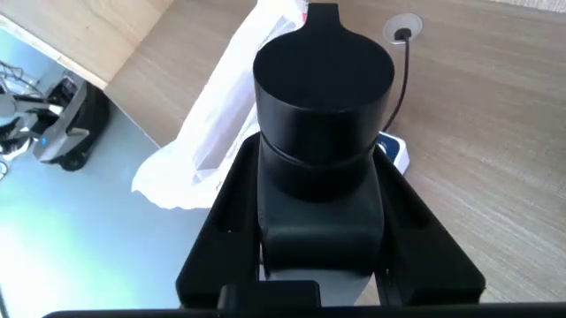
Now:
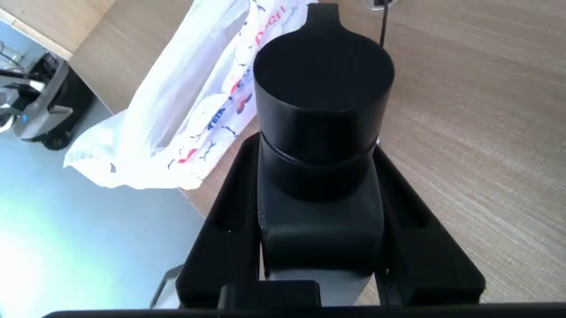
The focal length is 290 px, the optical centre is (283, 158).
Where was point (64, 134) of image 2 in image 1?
[80, 155]
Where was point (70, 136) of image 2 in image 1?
[85, 157]
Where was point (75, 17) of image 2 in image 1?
[111, 50]
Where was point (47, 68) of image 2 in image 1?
[65, 92]
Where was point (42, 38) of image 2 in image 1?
[83, 70]
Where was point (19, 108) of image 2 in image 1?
[37, 131]
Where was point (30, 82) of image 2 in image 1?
[49, 106]
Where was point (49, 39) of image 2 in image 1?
[88, 71]
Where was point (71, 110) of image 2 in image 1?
[87, 132]
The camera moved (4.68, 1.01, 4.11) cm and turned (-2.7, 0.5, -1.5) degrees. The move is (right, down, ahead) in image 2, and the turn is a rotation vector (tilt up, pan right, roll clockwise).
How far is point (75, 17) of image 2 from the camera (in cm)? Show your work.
Match in image 1: (111, 50)
Lens distortion: small
Corrected for the turn = (111, 50) rotated by (2.7, -0.5, 1.5) degrees = (107, 29)
Parallax in x = 107 - 75 = 32 px
Pixels from centre = 107 - 283 = -176 px
Depth = (focal length * move right - pixels from centre * move ahead) / parallax = (290 * 4.68 - (-176) * 4.11) / 32 = (1357.2 - (-723.36)) / 32 = 2080.56 / 32 = 65.0 cm
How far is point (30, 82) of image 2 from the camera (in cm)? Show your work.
Match in image 1: (49, 106)
Lens distortion: small
Corrected for the turn = (49, 106) rotated by (2.7, -0.5, 1.5) degrees = (44, 85)
Parallax in x = 44 - 30 = 14 px
Pixels from centre = 44 - 283 = -239 px
Depth = (focal length * move right - pixels from centre * move ahead) / parallax = (290 * 4.68 - (-239) * 4.11) / 14 = (1357.2 - (-982.29)) / 14 = 2339.49 / 14 = 167.1 cm
